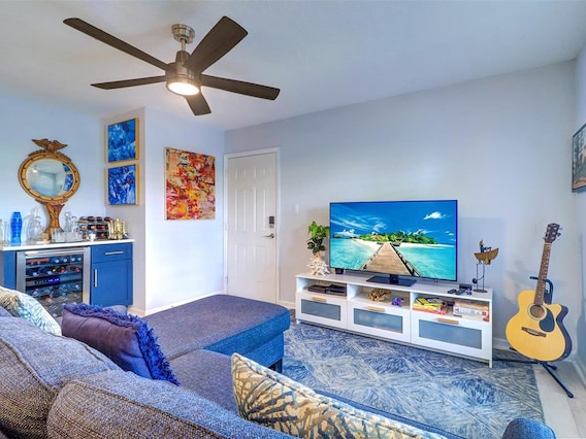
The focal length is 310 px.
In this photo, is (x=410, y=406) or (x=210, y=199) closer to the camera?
(x=410, y=406)

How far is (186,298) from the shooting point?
3.92 metres

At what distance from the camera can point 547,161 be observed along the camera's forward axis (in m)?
2.43

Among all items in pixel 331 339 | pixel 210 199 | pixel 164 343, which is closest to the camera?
pixel 164 343

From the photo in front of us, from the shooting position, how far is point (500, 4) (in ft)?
5.73

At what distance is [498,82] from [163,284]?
3.93 metres

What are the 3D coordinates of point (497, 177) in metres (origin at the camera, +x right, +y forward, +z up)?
(1.76, 2.62, 0.36)

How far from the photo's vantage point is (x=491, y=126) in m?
2.64

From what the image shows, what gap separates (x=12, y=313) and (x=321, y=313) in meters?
2.34

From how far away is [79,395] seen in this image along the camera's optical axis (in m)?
0.59

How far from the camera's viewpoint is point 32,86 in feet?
9.68

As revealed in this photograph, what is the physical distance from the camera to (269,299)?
13.1 feet

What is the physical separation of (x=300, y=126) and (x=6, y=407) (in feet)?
11.5

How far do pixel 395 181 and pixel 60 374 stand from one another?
116 inches

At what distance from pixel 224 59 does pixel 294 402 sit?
7.99 feet

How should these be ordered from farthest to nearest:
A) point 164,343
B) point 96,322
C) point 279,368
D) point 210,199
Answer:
point 210,199
point 279,368
point 164,343
point 96,322

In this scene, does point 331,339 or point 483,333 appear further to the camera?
point 331,339

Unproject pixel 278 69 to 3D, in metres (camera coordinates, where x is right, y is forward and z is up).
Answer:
(-0.12, 2.56, 1.23)

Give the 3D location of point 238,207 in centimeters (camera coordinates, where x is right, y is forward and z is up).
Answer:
(-73, 427, 16)

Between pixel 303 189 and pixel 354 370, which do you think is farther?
pixel 303 189

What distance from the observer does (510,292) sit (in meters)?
2.57

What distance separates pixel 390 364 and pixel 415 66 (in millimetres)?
2352

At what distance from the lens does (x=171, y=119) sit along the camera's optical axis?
12.3 feet
